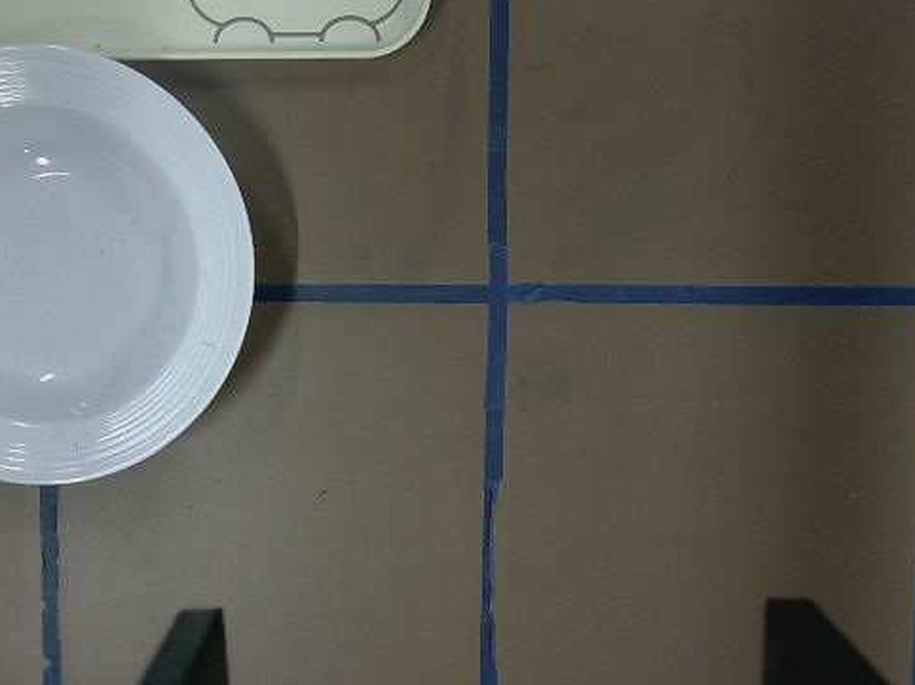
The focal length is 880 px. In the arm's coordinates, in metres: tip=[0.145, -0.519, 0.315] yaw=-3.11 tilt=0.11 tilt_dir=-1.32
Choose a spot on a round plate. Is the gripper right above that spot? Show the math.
Round plate: pixel (37, 262)
Where the gripper would land: (462, 408)
Offset right in the image ~ -0.227 m
Offset up in the image ~ 0.084 m
Image right, in the arm's axes = (cos(yaw), sin(yaw)) = (cos(-3.11), sin(-3.11)) = (-1.000, -0.032)
Image up, in the arm's axes = (-sin(yaw), cos(yaw)) = (0.032, -1.000)
Move = offset right * image right + offset up * image up = -0.227 * (-1.000, -0.032) + 0.084 * (0.032, -1.000) = (0.230, -0.077) m
New position = tip + move = (0.145, -0.519) + (0.230, -0.077) = (0.375, -0.596) m
Length of the move = sqrt(0.230**2 + (-0.077)**2) = 0.243 m
Lined up (within 0.02 m)? 0.243 >= 0.02, so no
